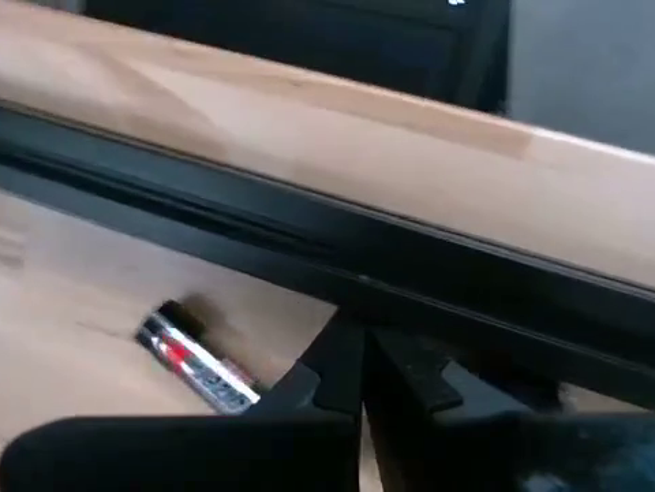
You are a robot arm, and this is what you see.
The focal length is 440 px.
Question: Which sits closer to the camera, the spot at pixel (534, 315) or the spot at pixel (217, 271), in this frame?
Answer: From the camera's viewpoint, the closer of the spot at pixel (534, 315) and the spot at pixel (217, 271) is the spot at pixel (534, 315).

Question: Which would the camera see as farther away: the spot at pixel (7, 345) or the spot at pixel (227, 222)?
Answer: Of the pair the spot at pixel (7, 345) and the spot at pixel (227, 222), the one farther out is the spot at pixel (7, 345).

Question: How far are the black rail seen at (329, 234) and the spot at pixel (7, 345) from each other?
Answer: A string stretched from the black rail seen at (329, 234) to the spot at pixel (7, 345) would measure 11.7 centimeters.

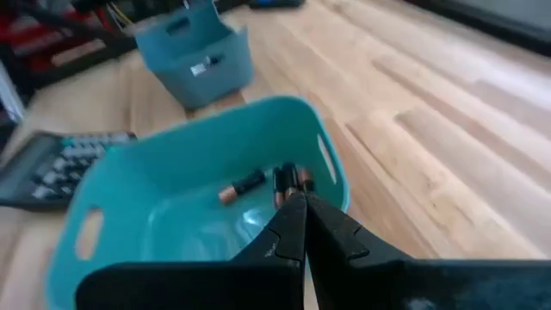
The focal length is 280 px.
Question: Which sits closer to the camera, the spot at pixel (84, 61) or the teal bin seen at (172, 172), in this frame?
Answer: From the camera's viewpoint, the closer of the spot at pixel (84, 61) and the teal bin seen at (172, 172) is the teal bin seen at (172, 172).

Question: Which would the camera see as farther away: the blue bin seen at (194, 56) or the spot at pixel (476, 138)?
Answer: Of the pair the blue bin seen at (194, 56) and the spot at pixel (476, 138), the one farther out is the blue bin seen at (194, 56).

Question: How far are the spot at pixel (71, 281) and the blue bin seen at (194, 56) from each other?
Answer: A string stretched from the spot at pixel (71, 281) to the blue bin seen at (194, 56) would measure 26.6 centimeters.

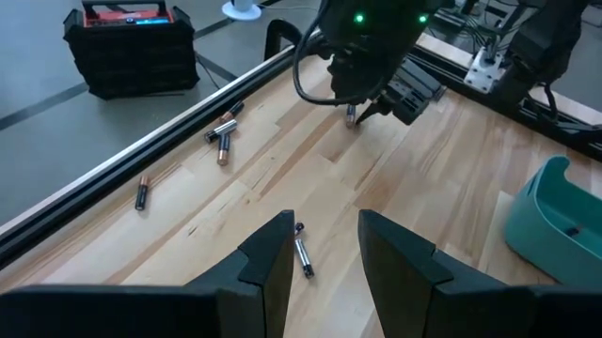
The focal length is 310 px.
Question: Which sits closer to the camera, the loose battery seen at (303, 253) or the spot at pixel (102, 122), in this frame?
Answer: From the camera's viewpoint, the closer of the loose battery seen at (303, 253) and the spot at pixel (102, 122) is the loose battery seen at (303, 253).

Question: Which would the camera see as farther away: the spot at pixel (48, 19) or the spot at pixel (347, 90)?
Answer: Of the pair the spot at pixel (48, 19) and the spot at pixel (347, 90), the one farther out is the spot at pixel (48, 19).

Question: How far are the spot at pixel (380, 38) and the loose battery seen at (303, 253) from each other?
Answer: A string stretched from the spot at pixel (380, 38) to the loose battery seen at (303, 253) would measure 25.7 centimeters.

